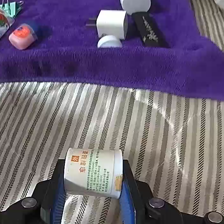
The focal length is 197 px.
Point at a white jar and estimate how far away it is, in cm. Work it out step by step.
Location: (93, 172)
Edge pixels: (64, 172), (122, 174)
Size in the image = √((122 - 64)² + (174 - 172)²) = 58 px
Physical size ≈ 3.1 cm
Depth = focal length × physical size / size in the image = 197 × 3.1 / 58 = 10.5 cm
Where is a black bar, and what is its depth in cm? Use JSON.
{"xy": [149, 30], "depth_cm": 18.6}
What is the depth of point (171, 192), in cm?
12.4
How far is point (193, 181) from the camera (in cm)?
12.5
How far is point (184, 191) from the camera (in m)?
0.123
